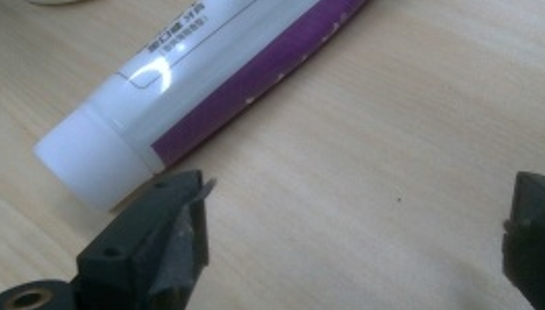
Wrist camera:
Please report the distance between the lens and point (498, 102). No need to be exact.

6 in or so.

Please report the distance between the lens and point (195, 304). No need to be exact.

5 in or so.

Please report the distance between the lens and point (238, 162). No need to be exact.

6 in or so.

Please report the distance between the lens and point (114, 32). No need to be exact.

8 in or so.

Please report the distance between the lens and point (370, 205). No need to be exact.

5 in or so.

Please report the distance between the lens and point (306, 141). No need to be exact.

6 in or so.

